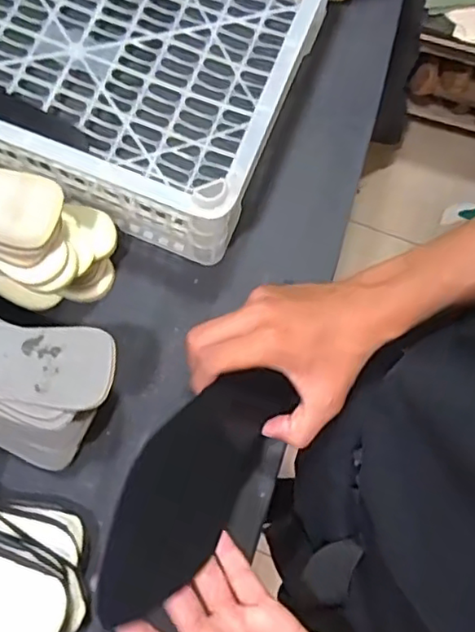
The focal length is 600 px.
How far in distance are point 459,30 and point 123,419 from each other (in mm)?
777

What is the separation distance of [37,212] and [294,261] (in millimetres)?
245

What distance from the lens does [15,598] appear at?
1.433ft

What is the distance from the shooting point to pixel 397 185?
1483 millimetres

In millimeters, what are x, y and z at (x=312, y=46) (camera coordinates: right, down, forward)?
(76, -281, 608)

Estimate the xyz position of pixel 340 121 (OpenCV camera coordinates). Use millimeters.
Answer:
(103, -199, 603)

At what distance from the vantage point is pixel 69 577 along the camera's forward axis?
1.528ft

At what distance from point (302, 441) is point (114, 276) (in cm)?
23.3

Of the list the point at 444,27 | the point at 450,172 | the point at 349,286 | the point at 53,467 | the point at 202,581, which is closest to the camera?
the point at 202,581

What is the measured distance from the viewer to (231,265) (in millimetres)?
561

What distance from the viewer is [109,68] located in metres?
0.582

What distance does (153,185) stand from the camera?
43.1cm

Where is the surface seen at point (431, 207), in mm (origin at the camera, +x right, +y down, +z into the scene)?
(464, -271, 1478)

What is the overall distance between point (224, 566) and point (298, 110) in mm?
427

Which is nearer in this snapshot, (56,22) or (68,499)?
(68,499)

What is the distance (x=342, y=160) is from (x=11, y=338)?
1.165 ft

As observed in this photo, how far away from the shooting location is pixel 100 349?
0.428 meters

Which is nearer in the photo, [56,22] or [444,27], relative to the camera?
[56,22]

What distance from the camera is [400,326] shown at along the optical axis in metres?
0.434

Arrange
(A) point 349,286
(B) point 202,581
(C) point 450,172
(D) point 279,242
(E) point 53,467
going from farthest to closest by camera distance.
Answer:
(C) point 450,172 > (D) point 279,242 > (E) point 53,467 > (A) point 349,286 > (B) point 202,581

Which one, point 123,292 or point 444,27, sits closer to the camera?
point 123,292

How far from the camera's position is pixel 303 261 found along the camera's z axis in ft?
1.853

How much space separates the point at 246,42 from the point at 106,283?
0.287 metres
